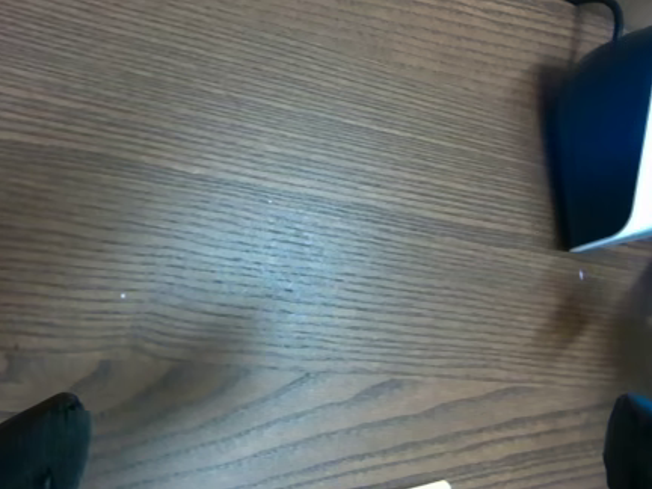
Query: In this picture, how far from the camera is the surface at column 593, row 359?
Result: ~31.2 centimetres.
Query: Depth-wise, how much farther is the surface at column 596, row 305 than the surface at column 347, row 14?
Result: ~4.7 centimetres.
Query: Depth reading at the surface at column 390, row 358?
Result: ~26.3 centimetres.
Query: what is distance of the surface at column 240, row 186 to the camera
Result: ~24.2 centimetres.
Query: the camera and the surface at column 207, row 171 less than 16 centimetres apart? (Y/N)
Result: N.
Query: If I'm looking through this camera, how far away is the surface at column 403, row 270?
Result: ~27.0 centimetres.
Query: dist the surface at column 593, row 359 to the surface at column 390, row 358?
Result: ~14.9 centimetres.
